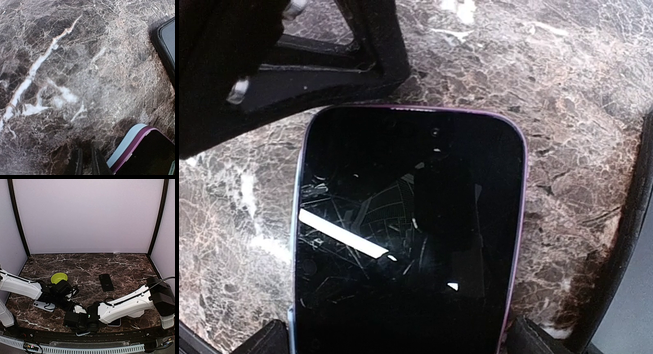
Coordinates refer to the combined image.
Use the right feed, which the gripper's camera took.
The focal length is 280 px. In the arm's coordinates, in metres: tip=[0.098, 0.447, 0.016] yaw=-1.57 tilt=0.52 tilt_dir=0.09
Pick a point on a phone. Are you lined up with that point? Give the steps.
Phone: at (407, 236)
Where the gripper would land: (400, 337)
Offset right in the image ≈ 0.003 m
Offset up in the image ≈ 0.038 m
Image right, in the arm's axes = (cos(yaw), sin(yaw)) = (cos(-1.57), sin(-1.57)) = (0.001, -1.000)
Image up, in the arm's axes = (-sin(yaw), cos(yaw)) = (1.000, 0.001)
Move = offset right × image right + offset up × image up = 0.003 × (0.001, -1.000) + 0.038 × (1.000, 0.001) = (0.038, -0.003) m
New position = tip + move = (0.098, 0.447) + (0.038, -0.003) = (0.136, 0.444) m
Length of the move = √(0.038² + (-0.003)²) = 0.038 m
Lined up (within 0.02 m)? 0.038 ≥ 0.02, so no
